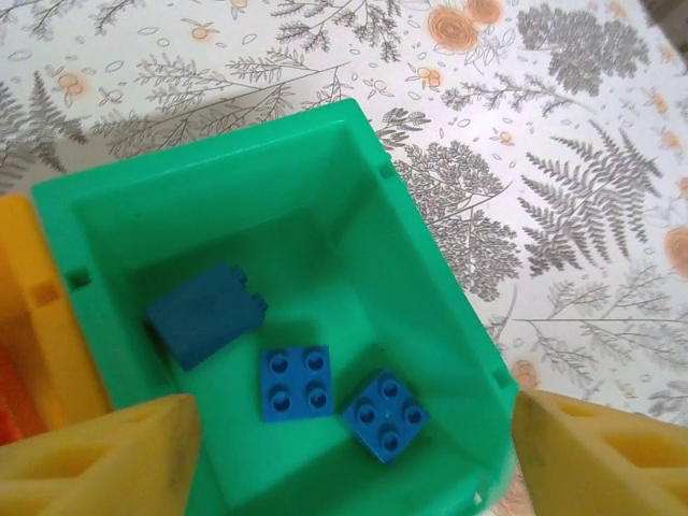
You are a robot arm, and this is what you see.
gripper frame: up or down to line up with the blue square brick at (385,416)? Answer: Down
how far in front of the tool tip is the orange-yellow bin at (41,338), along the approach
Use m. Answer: 0.03 metres
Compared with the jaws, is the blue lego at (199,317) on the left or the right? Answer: Left
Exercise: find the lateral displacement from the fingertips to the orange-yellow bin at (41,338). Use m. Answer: 0.09 metres to the left
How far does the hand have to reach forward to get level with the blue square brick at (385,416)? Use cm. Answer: 7 centimetres
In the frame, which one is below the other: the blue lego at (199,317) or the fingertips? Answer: The fingertips
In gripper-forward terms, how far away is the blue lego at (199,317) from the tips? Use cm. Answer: 7 centimetres
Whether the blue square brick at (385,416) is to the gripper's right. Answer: Yes
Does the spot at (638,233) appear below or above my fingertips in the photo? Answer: Above
